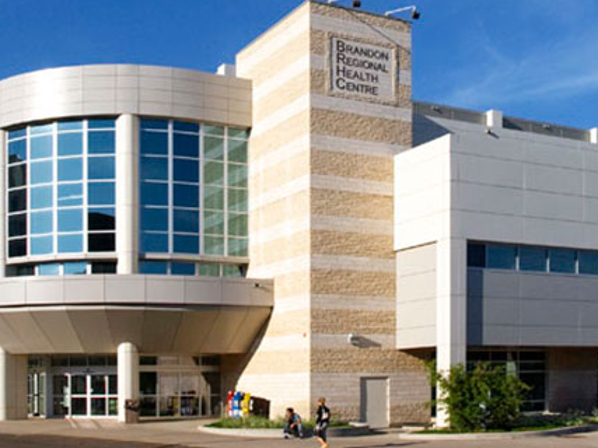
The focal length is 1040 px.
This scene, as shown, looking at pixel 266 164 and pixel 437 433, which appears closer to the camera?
pixel 437 433

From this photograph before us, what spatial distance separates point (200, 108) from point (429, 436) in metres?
16.5

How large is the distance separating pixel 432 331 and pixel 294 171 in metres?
7.61

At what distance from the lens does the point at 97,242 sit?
134 ft

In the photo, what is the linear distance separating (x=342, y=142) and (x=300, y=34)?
14.3 feet

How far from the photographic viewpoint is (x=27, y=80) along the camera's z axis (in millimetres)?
42158

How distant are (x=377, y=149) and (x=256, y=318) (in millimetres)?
8128

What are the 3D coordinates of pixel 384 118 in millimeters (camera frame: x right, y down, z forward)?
(3245, -4026, 39671)

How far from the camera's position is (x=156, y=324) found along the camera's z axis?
40.6 metres

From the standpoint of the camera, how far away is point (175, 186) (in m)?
41.9

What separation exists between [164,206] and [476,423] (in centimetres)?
1536

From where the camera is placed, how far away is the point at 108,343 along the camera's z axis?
41.5 m

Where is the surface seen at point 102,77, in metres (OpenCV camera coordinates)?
(-7.87, -5.87, 41.24)

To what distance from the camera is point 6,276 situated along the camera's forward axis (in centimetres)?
4287

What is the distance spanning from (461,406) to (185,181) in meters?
14.9

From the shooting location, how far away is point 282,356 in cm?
3932

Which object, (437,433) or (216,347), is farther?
(216,347)

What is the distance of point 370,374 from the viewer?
126 ft

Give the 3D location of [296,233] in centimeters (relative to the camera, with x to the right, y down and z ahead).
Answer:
(-11, 33, 3842)

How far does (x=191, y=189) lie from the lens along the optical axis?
4220 cm
